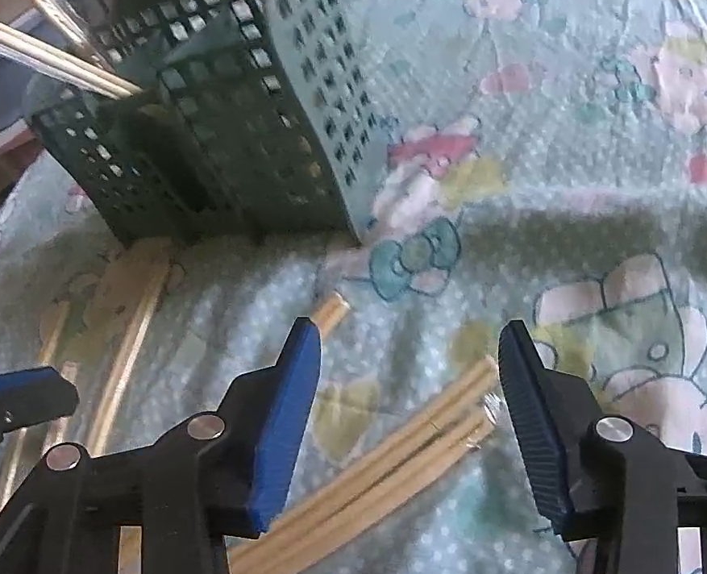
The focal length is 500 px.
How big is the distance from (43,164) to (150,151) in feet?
1.020

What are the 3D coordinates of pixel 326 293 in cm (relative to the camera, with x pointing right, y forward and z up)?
(-1.2, 21.5, -0.3)

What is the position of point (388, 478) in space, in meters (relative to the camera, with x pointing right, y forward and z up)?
(0.011, 0.159, -0.065)

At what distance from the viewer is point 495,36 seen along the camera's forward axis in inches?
11.68

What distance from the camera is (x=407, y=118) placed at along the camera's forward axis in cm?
27.1

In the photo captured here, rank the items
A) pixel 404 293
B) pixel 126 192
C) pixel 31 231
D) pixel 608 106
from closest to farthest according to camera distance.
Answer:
pixel 404 293
pixel 608 106
pixel 126 192
pixel 31 231

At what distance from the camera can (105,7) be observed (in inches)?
26.61

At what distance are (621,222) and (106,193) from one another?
26.6cm

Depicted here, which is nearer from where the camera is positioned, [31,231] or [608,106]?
[608,106]

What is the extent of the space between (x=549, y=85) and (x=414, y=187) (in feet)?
0.348

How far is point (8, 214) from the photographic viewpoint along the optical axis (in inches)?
15.60

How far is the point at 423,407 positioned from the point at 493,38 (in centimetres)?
25.4

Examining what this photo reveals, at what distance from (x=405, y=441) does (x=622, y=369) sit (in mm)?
78

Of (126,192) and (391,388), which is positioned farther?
(126,192)

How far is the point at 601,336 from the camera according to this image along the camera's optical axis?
0.526 feet

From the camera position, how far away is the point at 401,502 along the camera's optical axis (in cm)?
15.2

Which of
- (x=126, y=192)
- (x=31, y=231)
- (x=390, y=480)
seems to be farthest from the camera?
(x=31, y=231)

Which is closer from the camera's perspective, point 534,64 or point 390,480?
point 390,480

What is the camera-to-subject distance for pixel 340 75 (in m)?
0.202

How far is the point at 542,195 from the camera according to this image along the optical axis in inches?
7.64

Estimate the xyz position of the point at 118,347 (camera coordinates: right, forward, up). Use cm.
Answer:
(-12.4, 24.0, -3.5)

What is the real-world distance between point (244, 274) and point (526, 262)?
0.132m

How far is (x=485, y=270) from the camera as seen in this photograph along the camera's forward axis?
0.637ft
